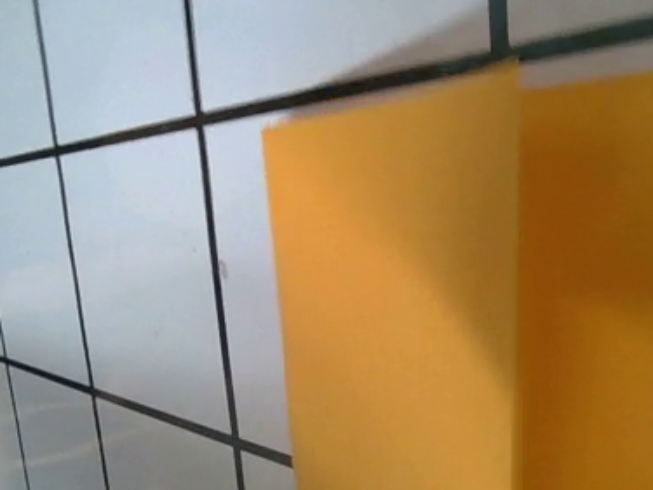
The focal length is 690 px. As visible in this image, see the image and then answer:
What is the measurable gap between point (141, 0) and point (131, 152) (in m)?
0.048

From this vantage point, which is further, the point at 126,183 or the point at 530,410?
the point at 126,183

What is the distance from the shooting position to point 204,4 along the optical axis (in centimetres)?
19.7

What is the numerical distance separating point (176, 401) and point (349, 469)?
8.5cm

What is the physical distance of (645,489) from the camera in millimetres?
124

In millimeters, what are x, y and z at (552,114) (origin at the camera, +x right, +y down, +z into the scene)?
(41, -24, 129)

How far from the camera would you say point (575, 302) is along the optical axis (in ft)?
0.425

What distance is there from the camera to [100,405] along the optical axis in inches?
11.15

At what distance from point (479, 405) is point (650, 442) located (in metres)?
0.034

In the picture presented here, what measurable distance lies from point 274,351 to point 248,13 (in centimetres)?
9.1

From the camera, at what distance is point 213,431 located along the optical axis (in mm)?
224

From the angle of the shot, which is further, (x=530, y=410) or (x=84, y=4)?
(x=84, y=4)

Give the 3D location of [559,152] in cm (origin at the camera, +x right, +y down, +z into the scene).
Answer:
(4.3, -1.7, 12.8)

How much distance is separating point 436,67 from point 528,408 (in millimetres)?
73

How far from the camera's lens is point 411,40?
0.149 m

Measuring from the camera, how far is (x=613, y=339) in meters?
0.125

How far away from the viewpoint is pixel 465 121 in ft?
0.445

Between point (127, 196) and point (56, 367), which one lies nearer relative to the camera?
point (127, 196)

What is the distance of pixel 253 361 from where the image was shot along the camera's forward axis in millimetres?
203

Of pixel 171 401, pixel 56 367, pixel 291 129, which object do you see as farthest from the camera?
pixel 56 367

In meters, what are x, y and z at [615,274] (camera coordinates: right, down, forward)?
(0.052, 0.005, 0.123)

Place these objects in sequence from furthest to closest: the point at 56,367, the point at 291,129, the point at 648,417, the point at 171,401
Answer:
the point at 56,367 > the point at 171,401 > the point at 291,129 > the point at 648,417

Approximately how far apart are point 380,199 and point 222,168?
6.4 centimetres
